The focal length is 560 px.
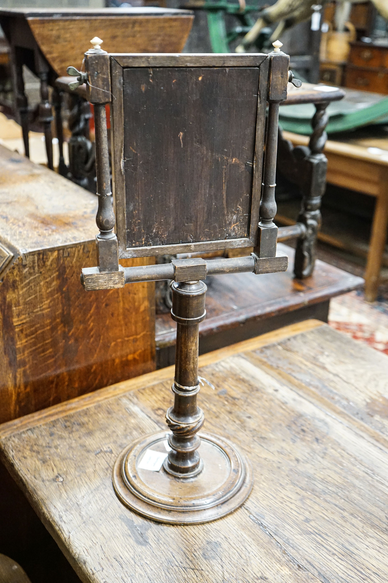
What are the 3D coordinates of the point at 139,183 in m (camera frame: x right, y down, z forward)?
(-0.08, -0.16, 0.84)

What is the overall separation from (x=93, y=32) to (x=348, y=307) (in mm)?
1731

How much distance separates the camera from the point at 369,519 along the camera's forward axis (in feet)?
3.32

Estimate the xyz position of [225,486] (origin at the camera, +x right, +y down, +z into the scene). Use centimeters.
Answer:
(6, 37, 105)

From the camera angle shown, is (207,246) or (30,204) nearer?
(207,246)

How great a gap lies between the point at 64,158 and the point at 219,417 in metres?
1.48

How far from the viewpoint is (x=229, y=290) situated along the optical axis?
1824 mm

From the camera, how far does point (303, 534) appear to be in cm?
97

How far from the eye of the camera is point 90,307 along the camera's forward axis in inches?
49.8

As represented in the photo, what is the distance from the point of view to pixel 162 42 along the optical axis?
2.21m

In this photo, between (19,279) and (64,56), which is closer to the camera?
(19,279)

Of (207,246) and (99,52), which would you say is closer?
(99,52)

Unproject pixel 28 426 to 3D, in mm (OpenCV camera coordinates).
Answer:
(-358, 291, 1219)

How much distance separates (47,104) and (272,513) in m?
1.73

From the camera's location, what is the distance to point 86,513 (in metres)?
1.01

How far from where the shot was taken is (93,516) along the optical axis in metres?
1.00

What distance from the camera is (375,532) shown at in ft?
3.23

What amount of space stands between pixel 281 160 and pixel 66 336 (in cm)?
98

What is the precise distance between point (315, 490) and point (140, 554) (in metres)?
0.35

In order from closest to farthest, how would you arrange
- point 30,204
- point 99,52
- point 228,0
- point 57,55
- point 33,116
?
point 99,52 → point 30,204 → point 57,55 → point 33,116 → point 228,0

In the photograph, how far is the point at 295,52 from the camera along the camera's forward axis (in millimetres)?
4836

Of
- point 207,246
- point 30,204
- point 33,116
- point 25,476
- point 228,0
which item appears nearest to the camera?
point 207,246

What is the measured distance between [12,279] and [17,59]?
1531 millimetres
